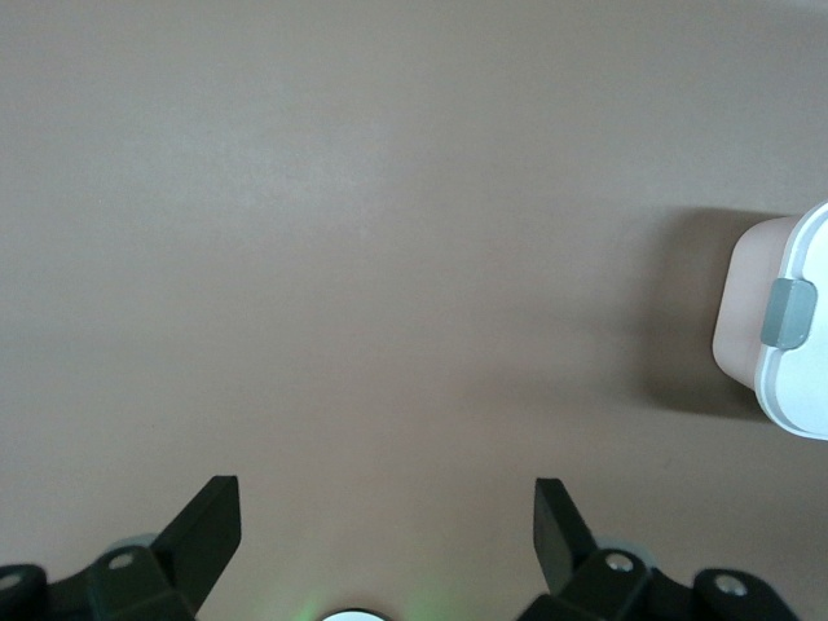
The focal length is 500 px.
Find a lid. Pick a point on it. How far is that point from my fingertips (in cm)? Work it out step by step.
Where the fingertips would meet: at (386, 505), depth ≈ 16.4 cm
Lid: at (792, 369), depth ≈ 47.5 cm
Forward = object depth - fingertip depth = 47.5 - 16.4 = 31.1 cm
Right of the fingertips ≈ 36.8 cm
Down from the fingertips ≈ -1.1 cm
Straight-line distance = √(forward² + right² + down²) = √(31.1² + 36.8² + (-1.1)²) = 48.2 cm
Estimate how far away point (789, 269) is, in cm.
46.5
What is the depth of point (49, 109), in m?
0.61
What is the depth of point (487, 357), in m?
0.64
